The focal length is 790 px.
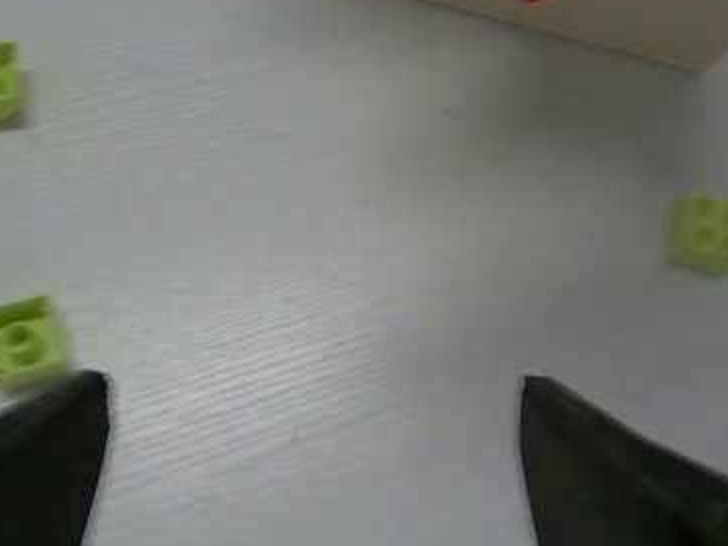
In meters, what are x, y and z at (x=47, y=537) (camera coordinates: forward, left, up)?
(0.116, 0.048, -0.040)

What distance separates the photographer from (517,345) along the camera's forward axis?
37.9 centimetres

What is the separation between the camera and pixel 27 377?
0.330m

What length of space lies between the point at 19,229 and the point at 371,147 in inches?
6.89

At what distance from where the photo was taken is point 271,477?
34.1cm

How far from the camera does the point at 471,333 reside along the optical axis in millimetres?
377

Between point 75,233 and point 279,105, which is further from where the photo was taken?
point 279,105

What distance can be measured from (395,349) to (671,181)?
17.9cm

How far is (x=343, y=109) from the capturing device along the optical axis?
0.408 metres

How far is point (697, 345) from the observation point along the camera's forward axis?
1.288 feet

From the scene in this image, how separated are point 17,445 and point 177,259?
26.6 cm

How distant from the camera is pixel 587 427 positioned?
0.112 m

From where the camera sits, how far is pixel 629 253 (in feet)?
1.326

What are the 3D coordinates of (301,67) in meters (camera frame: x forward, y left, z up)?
(0.413, 0.033, 0.107)

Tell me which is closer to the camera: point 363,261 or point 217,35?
point 363,261

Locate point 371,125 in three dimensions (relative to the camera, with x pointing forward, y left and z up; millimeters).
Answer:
(407, -3, 76)

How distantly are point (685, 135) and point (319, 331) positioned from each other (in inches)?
9.06

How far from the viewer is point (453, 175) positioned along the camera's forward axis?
1.328 ft

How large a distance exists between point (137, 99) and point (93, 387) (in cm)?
28.1

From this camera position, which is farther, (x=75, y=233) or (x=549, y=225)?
(x=549, y=225)

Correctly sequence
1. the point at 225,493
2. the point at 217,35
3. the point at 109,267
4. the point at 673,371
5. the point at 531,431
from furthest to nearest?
the point at 217,35 → the point at 673,371 → the point at 109,267 → the point at 225,493 → the point at 531,431

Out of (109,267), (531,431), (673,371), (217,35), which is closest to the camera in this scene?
(531,431)

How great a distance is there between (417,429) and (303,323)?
0.072 metres
